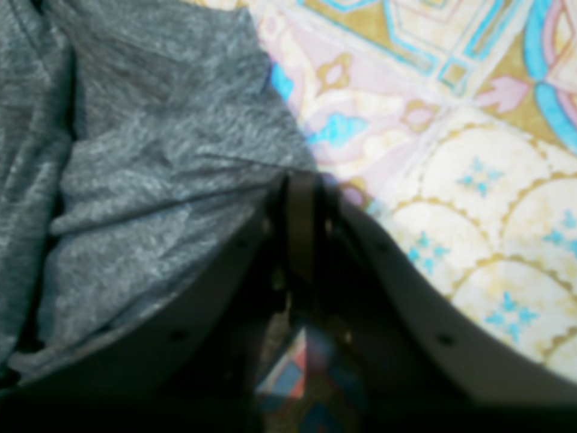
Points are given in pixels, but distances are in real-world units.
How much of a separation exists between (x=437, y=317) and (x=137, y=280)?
0.114 meters

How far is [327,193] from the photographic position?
0.098m

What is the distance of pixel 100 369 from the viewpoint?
0.162 feet

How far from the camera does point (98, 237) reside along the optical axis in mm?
145

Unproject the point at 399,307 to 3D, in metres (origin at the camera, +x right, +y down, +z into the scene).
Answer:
(0.021, 0.017, 0.060)

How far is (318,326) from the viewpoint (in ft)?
0.350

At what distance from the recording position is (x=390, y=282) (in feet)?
0.219

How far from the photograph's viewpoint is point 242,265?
2.92 inches

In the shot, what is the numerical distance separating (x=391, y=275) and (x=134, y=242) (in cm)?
10.8

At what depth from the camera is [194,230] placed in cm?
12.7

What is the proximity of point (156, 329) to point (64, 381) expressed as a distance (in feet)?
0.046

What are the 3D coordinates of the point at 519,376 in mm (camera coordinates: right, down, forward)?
(34, 24, 46)

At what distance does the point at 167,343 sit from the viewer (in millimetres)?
54

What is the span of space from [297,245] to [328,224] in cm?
1.1

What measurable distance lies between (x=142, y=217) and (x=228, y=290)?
0.086 meters

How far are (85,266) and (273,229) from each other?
9.9 cm

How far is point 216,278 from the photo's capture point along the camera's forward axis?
0.233 feet

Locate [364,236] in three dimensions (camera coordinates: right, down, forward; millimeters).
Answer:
(19, 5, 82)
